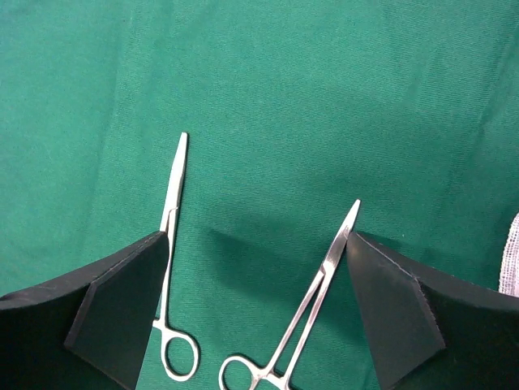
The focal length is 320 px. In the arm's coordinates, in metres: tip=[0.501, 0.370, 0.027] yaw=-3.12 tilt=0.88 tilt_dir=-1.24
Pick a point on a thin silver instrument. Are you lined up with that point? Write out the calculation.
Thin silver instrument: pixel (265, 373)
Spot straight below the gripper: (262, 229)
Gap right in the picture ≈ 0.002 m
Gap up in the picture ≈ -0.075 m
Picture right, in the arm's axes = (cos(yaw), sin(yaw)) = (cos(-3.12), sin(-3.12)) = (-1.000, -0.022)
Picture up, in the arm's axes = (-sin(yaw), cos(yaw)) = (0.022, -1.000)
Move = gap right × picture right + gap up × picture up = 0.002 × (-1.000, -0.022) + (-0.075) × (0.022, -1.000) = (-0.004, 0.075) m
Target = tip + move = (0.501, 0.370) + (-0.004, 0.075) = (0.497, 0.445) m
Length of the move = √((-0.004)² + 0.075²) = 0.075 m
Lined up (within 0.02 m)? 0.075 ≥ 0.02, so no
